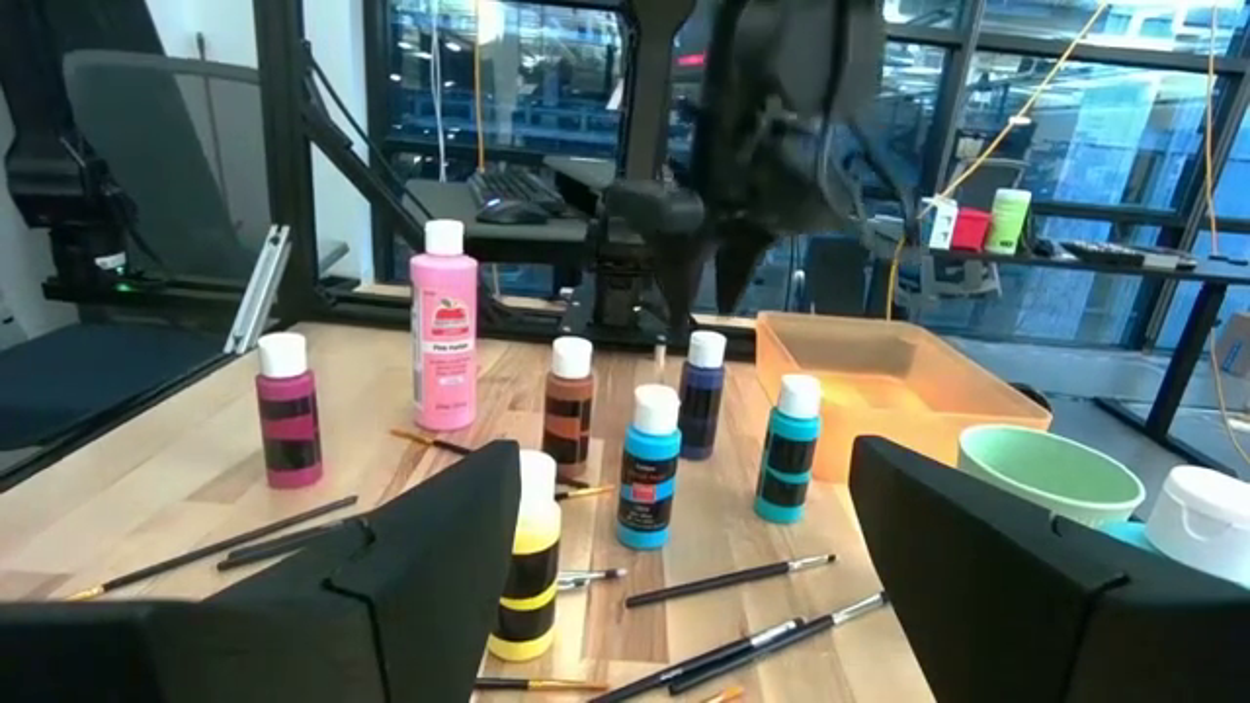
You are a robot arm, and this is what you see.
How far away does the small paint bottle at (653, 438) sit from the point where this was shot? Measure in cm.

Close to 36.3 cm.

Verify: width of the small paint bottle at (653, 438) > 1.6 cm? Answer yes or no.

yes

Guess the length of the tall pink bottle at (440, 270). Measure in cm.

Probably 16.4 cm.

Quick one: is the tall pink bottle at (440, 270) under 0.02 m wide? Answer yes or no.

no

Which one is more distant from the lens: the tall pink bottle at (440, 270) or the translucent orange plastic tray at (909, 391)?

Probably the translucent orange plastic tray.

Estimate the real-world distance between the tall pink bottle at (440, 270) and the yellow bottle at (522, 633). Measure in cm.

I get 27.2 cm.

